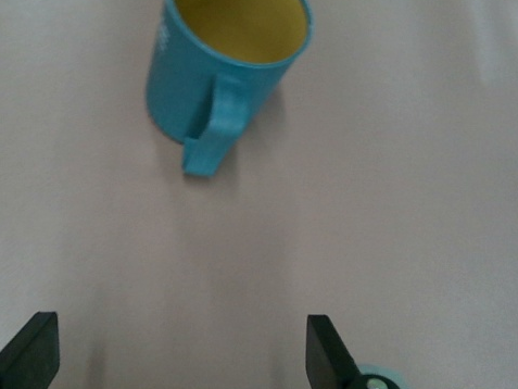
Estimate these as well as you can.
**How would the gripper need to translate, in its own coordinates, for its tips to touch the cup located at (235, 26) in cm? Answer in a sentence.**
For the tool tip to get to the cup located at (235, 26), move it 2.5 cm to the right, 13.9 cm up and 11.5 cm forward.

